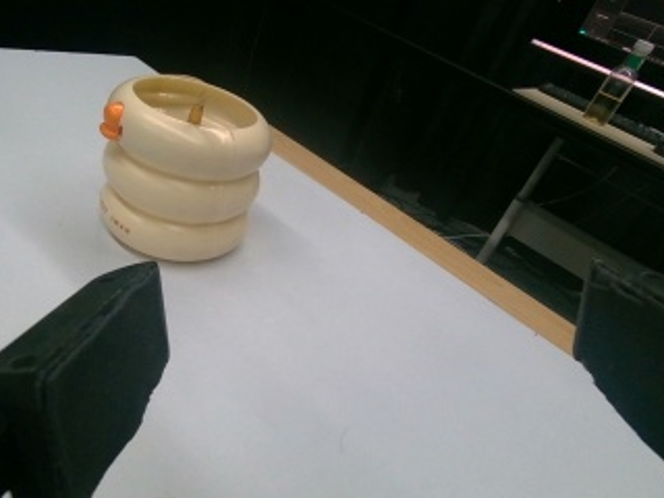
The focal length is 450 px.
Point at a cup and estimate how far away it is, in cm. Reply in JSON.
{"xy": [181, 173], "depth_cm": 26.6}
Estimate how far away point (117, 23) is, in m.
1.21
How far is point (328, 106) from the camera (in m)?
1.68
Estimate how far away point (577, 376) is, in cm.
36.6
